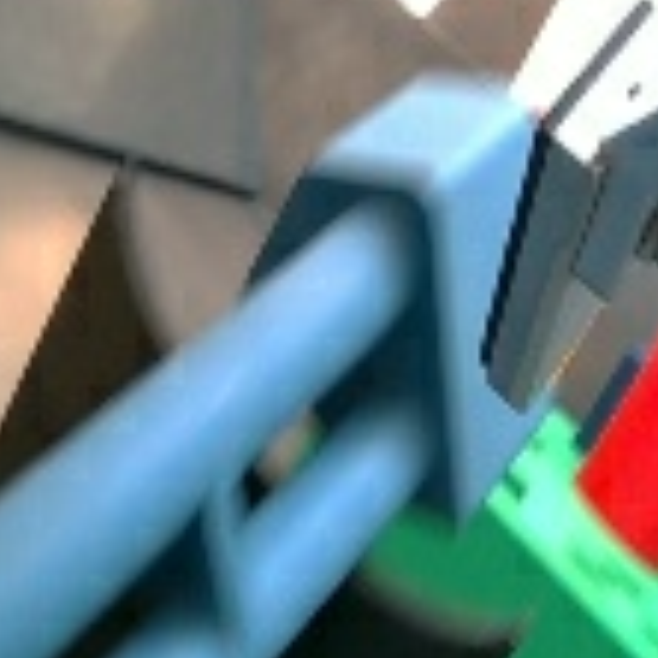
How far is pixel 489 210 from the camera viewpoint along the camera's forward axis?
19.3 centimetres

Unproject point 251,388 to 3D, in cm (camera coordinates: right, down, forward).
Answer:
(-1.3, 0.7, 15.4)

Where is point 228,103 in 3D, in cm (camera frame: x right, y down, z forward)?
(-7.1, -11.8, 64.1)

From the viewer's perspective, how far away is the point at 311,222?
0.198 m

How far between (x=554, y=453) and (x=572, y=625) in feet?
0.441

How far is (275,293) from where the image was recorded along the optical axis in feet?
0.546

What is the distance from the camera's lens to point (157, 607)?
16.0cm

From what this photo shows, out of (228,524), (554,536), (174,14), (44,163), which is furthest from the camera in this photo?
(174,14)

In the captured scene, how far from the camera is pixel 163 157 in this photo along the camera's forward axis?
55.0cm

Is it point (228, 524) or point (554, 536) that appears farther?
point (554, 536)

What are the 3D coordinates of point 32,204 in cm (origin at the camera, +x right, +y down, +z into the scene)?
(-12.8, -4.0, 39.0)

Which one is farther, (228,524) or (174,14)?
(174,14)

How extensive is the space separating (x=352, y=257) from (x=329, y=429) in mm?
40

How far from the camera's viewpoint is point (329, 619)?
197mm

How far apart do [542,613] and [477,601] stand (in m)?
0.023

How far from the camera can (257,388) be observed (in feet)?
0.509

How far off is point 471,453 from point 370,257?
0.146 feet

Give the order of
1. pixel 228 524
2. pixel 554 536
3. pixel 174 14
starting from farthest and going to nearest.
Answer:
pixel 174 14 > pixel 554 536 > pixel 228 524

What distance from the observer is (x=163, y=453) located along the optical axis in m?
0.143

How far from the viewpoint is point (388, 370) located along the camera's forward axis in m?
0.194

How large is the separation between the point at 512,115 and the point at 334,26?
1.621ft

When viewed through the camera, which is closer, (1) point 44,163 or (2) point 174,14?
(1) point 44,163

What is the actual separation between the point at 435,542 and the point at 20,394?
17.0cm
